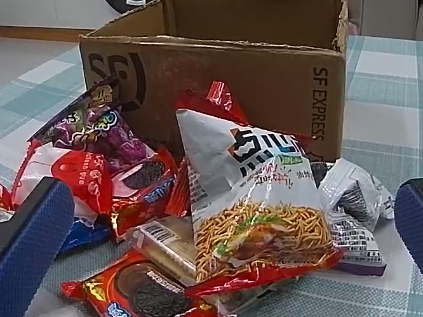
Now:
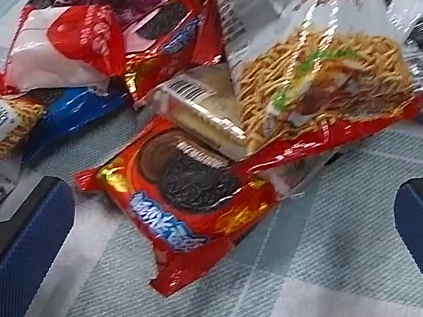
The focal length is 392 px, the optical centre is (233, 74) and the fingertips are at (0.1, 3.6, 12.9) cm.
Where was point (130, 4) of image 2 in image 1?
[119, 156]
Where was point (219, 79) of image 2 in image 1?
[184, 229]
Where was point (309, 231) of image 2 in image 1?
out of view
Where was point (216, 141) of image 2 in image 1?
[177, 274]
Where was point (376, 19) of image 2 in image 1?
[305, 194]
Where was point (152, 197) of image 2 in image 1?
[123, 307]
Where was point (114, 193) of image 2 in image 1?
[93, 301]
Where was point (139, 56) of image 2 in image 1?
[123, 201]
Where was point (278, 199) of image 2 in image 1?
out of view
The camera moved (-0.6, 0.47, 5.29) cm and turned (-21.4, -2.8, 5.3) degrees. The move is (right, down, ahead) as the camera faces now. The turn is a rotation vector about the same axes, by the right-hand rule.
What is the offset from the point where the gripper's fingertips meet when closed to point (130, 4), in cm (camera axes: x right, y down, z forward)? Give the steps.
Same point in image 1: (119, 156)
Lens distortion: too large to triangulate
Depth ≈ 23.5 cm
Right of the camera ≈ -6.4 cm
Down from the camera ≈ -4.3 cm
Offset = (right, down, depth) − fingertips = (-6.4, -4.3, 23.5) − (0.1, 3.6, 12.9) = (-6.5, -7.9, 10.6) cm
Between the fingers? no
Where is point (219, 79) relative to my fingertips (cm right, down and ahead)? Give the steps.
Same point in image 1: (184, 229)
Lens distortion: too large to triangulate
Depth ≈ 16.5 cm
Right of the camera = (x − centre x) × depth / focal length = (219 − 233) × 16.5 / 392 = -0.6 cm
Down from the camera = (y − centre y) × depth / focal length = (79 − 74) × 16.5 / 392 = 0.2 cm
Offset = (right, down, depth) − fingertips = (-0.6, 0.2, 16.5) − (0.1, 3.6, 12.9) = (-0.7, -3.4, 3.6) cm
Between the fingers? no
